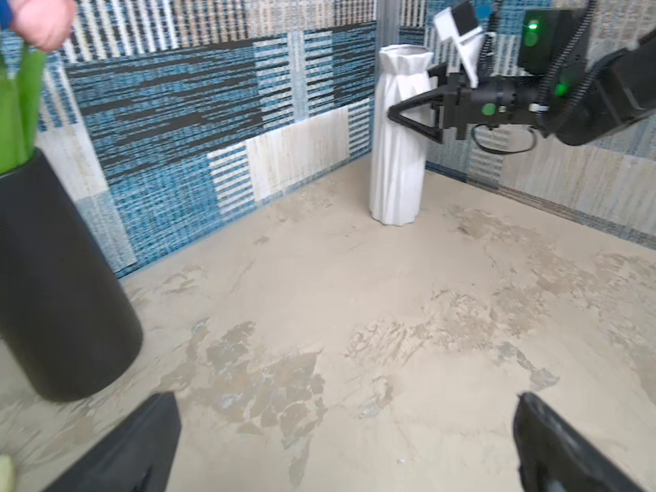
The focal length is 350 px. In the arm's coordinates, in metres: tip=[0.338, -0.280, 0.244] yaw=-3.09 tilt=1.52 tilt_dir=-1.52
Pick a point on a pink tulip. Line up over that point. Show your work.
Pink tulip: pixel (43, 8)
Spot straight below the gripper: below the picture
Gap right in the picture ~ -0.203 m
Gap up in the picture ~ 0.229 m
Picture right, in the arm's axes = (cos(yaw), sin(yaw)) = (cos(-3.09), sin(-3.09)) = (-0.999, -0.052)
Picture up, in the arm's axes = (-sin(yaw), cos(yaw)) = (0.052, -0.999)
Move = gap right * picture right + gap up * picture up = -0.203 * (-0.999, -0.052) + 0.229 * (0.052, -0.999) = (0.215, -0.218) m
New position = tip + move = (0.338, -0.280) + (0.215, -0.218) = (0.553, -0.498) m
Length of the move = sqrt(0.215**2 + (-0.218)**2) = 0.306 m
Already lined up (within 0.02 m)? 0.306 >= 0.02, so no
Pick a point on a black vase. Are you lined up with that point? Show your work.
Black vase: pixel (11, 223)
Spot straight below the gripper: below the picture
Gap right in the picture ~ -0.238 m
Gap up in the picture ~ 0.166 m
Picture right, in the arm's axes = (cos(yaw), sin(yaw)) = (cos(-3.09), sin(-3.09)) = (-0.999, -0.052)
Picture up, in the arm's axes = (-sin(yaw), cos(yaw)) = (0.052, -0.999)
Move = gap right * picture right + gap up * picture up = -0.238 * (-0.999, -0.052) + 0.166 * (0.052, -0.999) = (0.246, -0.153) m
New position = tip + move = (0.338, -0.280) + (0.246, -0.153) = (0.584, -0.433) m
Length of the move = sqrt(0.246**2 + (-0.153)**2) = 0.290 m
Lined up (within 0.02 m)? 0.290 >= 0.02, so no
